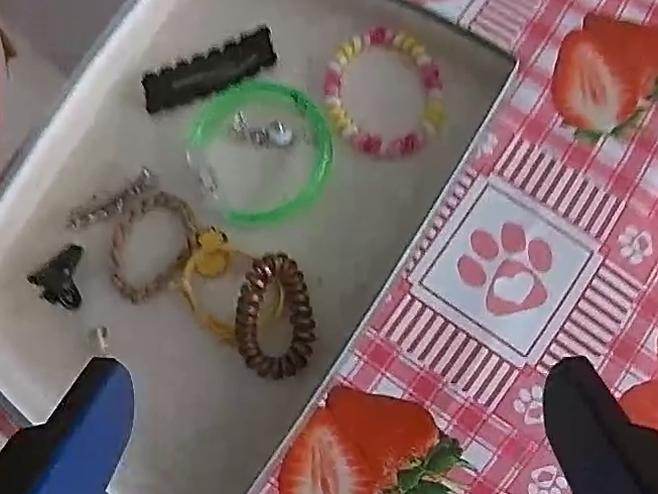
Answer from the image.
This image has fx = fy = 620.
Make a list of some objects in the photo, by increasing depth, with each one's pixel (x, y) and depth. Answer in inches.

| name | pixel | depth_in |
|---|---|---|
| brown spiral hair tie | [279, 269] | 11.8 |
| black hair clip | [56, 284] | 12.4 |
| yellow hair tie | [213, 255] | 12.5 |
| pink yellow beaded bracelet | [402, 42] | 12.8 |
| green bracelet | [218, 115] | 13.3 |
| black hair clip | [185, 82] | 13.5 |

